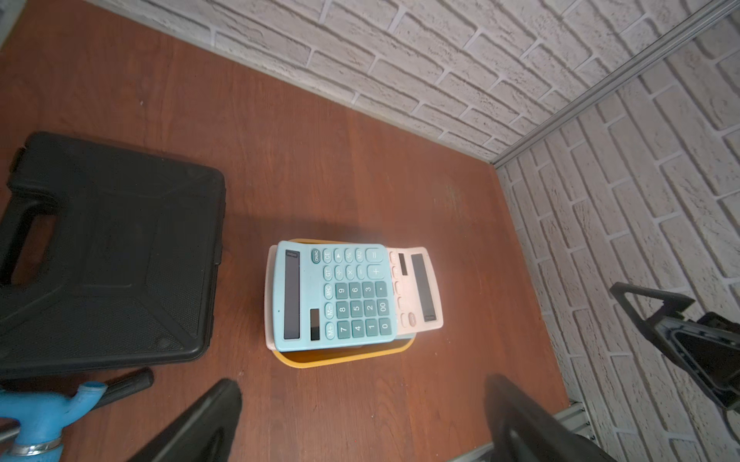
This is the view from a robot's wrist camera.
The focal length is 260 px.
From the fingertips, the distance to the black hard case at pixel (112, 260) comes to 312 millimeters.
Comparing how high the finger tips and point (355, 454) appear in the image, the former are higher.
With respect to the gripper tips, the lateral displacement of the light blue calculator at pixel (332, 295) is 40 millimeters to the left.
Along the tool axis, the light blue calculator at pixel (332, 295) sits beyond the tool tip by 197 millimeters.
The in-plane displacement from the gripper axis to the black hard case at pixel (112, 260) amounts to 259 millimeters to the left and 51 millimeters down.
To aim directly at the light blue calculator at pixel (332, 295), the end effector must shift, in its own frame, down.
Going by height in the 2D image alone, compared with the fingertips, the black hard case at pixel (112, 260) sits higher.
